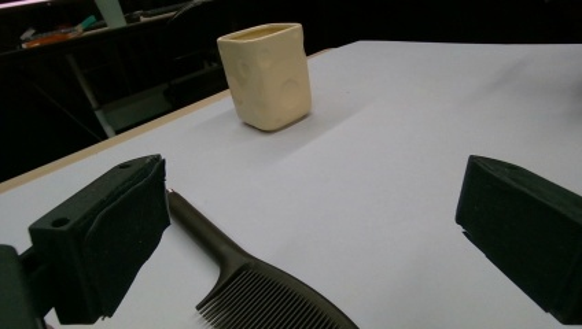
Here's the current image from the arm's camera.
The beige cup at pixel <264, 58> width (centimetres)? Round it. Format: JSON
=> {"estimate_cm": 10}
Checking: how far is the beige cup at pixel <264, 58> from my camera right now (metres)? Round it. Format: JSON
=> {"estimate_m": 0.31}
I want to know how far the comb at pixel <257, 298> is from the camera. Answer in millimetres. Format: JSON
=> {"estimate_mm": 172}
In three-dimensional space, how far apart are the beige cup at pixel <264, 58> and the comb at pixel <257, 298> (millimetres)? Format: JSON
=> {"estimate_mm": 236}
